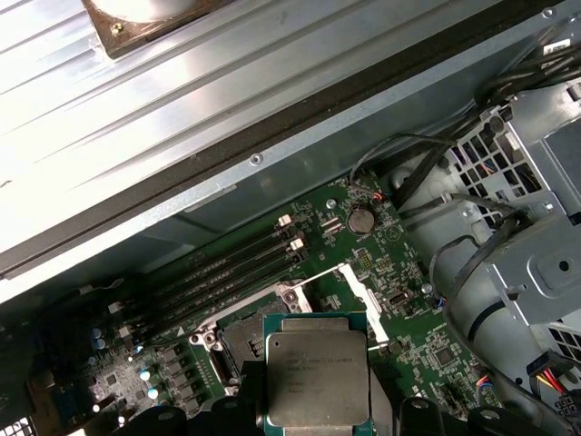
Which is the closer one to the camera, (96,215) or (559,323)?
(96,215)

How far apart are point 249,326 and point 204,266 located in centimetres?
6.0

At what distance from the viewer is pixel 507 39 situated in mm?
150

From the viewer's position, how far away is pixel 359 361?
0.483 feet

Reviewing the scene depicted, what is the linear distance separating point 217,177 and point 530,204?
20.3cm

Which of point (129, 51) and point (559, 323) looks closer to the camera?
point (559, 323)

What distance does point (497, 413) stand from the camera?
0.10 metres

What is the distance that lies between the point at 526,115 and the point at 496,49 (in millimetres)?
86

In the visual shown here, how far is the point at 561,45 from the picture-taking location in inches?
7.94

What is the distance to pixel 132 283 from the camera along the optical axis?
0.29 m

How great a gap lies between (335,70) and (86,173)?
236 millimetres

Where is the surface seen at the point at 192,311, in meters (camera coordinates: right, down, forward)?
(-0.078, 0.071, 0.287)

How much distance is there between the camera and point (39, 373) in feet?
0.86

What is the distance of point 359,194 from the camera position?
29.3cm

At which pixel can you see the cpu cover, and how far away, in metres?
(360,292), 0.285 metres

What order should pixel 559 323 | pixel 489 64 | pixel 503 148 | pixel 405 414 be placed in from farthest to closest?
pixel 559 323 > pixel 503 148 > pixel 489 64 > pixel 405 414

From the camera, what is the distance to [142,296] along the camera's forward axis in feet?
0.95

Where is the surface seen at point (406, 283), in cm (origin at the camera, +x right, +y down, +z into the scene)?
(9.2, 4.8, 28.4)
